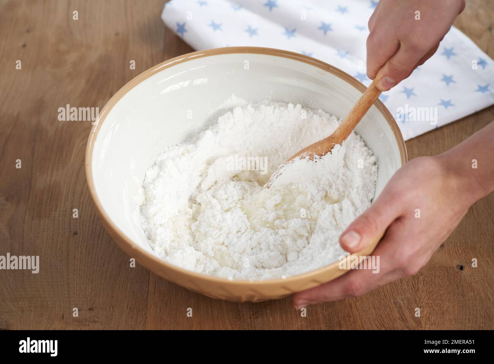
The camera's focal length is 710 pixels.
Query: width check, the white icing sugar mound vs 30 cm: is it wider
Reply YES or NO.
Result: NO
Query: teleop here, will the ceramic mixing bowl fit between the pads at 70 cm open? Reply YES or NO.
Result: YES
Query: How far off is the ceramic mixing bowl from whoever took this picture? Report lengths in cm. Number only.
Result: 66.6
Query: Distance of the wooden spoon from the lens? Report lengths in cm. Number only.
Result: 62.7
